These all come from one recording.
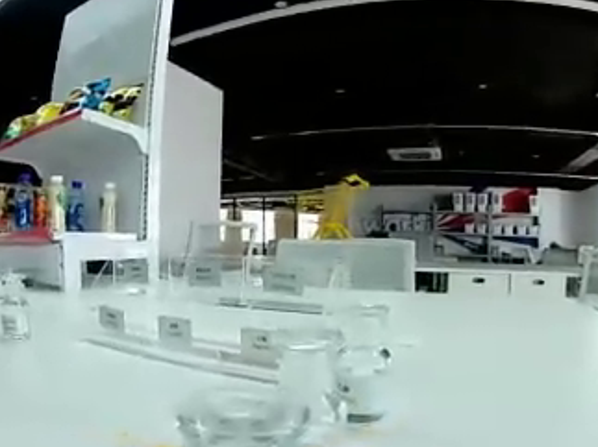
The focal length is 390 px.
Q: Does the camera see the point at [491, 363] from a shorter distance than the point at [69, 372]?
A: No
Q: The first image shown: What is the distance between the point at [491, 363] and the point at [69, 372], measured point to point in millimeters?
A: The distance separating the point at [491, 363] and the point at [69, 372] is roughly 490 mm.
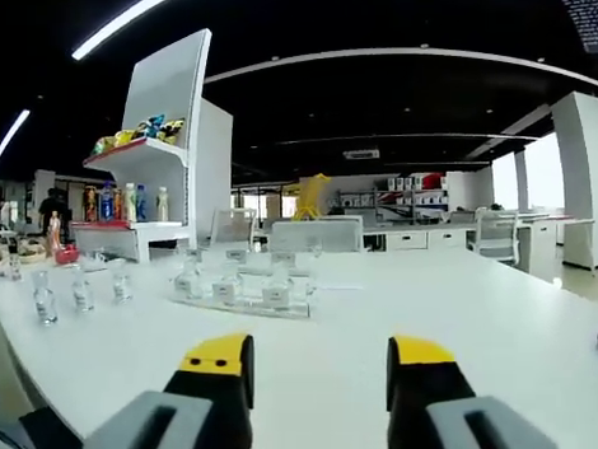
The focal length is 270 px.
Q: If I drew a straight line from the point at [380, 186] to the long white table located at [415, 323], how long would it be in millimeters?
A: Going straight from the point at [380, 186] to the long white table located at [415, 323] covers 5594 mm.
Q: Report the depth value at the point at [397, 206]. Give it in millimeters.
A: Measured from the camera, the point at [397, 206] is 5555 mm away.
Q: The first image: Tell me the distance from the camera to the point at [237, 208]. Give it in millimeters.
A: Looking through the camera, the point at [237, 208] is about 5895 mm away.
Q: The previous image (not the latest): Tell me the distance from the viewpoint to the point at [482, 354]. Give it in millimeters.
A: Relative to the camera, the point at [482, 354] sits at a depth of 463 mm.
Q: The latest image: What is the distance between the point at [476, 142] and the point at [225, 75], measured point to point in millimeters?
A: From the point at [476, 142] to the point at [225, 75] it is 5043 mm.
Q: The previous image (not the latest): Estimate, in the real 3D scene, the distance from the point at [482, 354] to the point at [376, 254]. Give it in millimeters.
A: The Euclidean distance from the point at [482, 354] to the point at [376, 254] measures 768 mm.
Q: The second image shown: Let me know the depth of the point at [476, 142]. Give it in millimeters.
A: The estimated depth of the point at [476, 142] from the camera is 4649 mm.
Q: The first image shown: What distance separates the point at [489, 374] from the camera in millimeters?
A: Measured from the camera, the point at [489, 374] is 377 mm away.
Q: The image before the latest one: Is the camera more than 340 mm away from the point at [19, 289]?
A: Yes
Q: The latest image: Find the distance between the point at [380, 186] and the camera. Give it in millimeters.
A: Along the camera's viewing axis, the point at [380, 186] is 5650 mm out.
